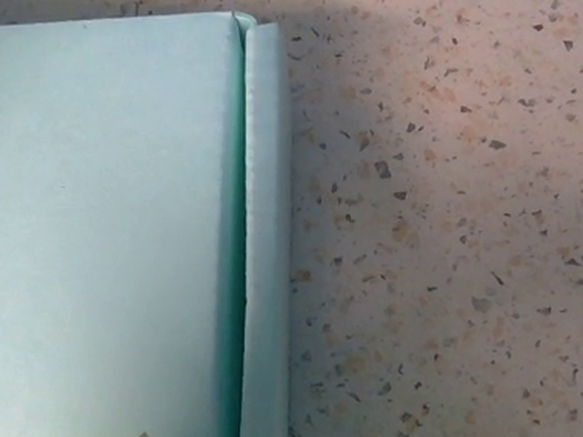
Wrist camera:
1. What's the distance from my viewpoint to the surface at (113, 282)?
0.108 meters
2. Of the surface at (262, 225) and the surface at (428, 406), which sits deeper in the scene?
The surface at (428, 406)
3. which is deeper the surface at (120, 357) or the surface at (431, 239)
The surface at (431, 239)
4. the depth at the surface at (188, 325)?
0.103 meters
